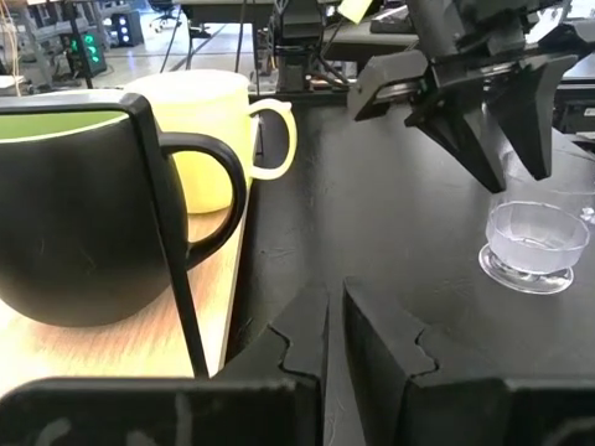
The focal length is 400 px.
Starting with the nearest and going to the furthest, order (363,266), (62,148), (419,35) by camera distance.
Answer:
1. (62,148)
2. (419,35)
3. (363,266)

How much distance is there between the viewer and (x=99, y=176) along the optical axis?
0.162 m

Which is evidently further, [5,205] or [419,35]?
[419,35]

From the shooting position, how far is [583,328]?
0.253 meters

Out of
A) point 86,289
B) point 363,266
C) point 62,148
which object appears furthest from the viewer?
point 363,266

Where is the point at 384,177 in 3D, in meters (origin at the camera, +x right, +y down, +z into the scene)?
(0.098, -0.051, 0.452)

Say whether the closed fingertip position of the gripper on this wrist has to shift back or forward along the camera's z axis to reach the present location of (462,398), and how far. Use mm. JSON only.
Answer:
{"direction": "back", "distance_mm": 66}

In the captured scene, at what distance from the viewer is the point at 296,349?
65 mm

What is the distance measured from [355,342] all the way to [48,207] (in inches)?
5.31

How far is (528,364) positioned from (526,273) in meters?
0.082

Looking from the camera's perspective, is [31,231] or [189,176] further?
[189,176]

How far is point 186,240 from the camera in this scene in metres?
0.223

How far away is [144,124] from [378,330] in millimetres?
71

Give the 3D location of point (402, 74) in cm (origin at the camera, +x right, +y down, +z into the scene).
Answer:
(6.3, -8.9, 24.2)

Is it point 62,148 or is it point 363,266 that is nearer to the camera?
point 62,148

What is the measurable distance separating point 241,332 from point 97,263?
11.8 centimetres

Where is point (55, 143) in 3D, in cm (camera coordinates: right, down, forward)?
(-9.2, -3.0, 15.2)

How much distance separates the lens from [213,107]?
26.2 centimetres

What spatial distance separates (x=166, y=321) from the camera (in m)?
0.214

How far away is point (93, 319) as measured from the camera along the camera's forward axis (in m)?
0.195

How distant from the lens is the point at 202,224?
29.0 cm

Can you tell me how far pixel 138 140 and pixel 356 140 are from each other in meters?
0.475

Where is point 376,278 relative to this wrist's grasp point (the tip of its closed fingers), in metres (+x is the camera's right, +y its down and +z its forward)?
(0.050, 0.022, 0.198)

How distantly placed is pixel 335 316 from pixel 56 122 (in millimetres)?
197

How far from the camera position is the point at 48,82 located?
367.0cm

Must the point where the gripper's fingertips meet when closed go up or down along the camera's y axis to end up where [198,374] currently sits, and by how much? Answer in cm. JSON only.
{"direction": "down", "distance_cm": 3.9}

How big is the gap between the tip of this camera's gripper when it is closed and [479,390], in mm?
69
